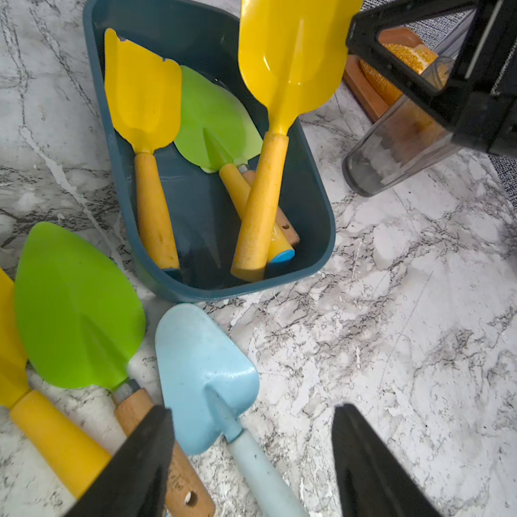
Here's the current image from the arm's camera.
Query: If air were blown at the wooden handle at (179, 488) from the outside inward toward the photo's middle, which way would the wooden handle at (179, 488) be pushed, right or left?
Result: Right.
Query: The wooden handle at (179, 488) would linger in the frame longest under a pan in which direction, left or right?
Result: Left.
